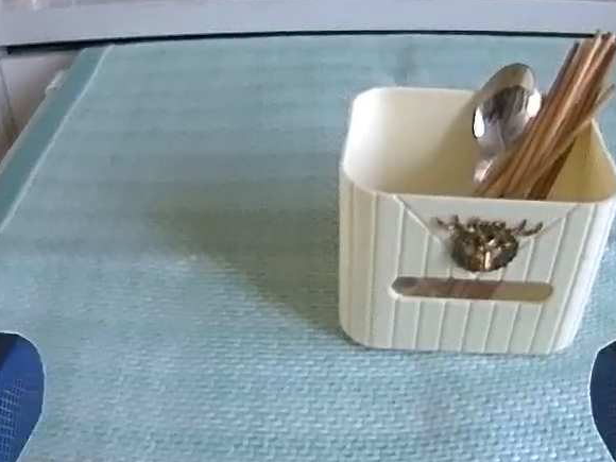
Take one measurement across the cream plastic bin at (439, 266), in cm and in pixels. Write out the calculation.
Real size: about 15.5 cm
Edge pixels: (340, 215), (610, 228)
Size in pixels = sqrt((610 - 340)^2 + (228 - 215)^2) = 270 px
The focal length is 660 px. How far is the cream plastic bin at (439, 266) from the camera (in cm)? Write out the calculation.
Depth = focal length * real size / size in pixels = 660 * 15.5 / 270 = 37.9 cm
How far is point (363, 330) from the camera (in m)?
0.410
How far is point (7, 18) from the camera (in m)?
0.845
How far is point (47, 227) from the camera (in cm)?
52.9
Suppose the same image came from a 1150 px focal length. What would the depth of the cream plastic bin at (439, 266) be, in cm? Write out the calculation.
Depth = focal length * real size / size in pixels = 1150 * 15.5 / 270 = 66.0 cm
